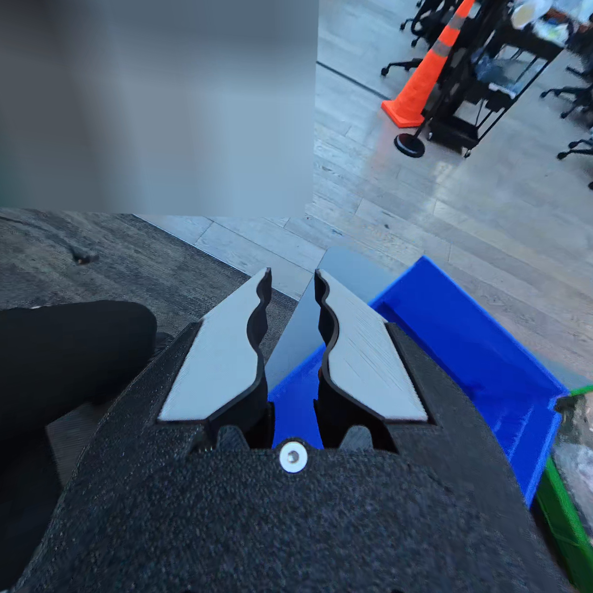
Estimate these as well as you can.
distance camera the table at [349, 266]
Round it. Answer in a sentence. Looking through the camera, the table at [349, 266] is about 16 inches away.
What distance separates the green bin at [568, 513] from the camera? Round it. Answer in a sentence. The camera sees the green bin at [568, 513] at a depth of 10 inches.
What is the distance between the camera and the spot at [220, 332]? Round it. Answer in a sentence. Seen from the camera, the spot at [220, 332] lies at a depth of 4 inches.
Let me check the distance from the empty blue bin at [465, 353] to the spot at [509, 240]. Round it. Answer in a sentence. The direct distance between the empty blue bin at [465, 353] and the spot at [509, 240] works out to 72 inches.
